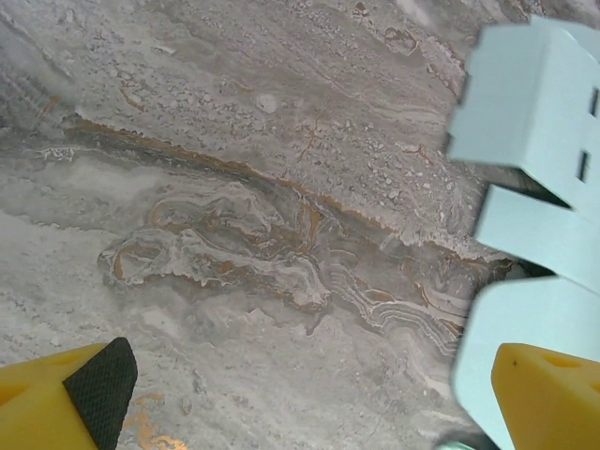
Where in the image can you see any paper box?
(536,232)
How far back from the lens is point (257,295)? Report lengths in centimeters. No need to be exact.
17 cm
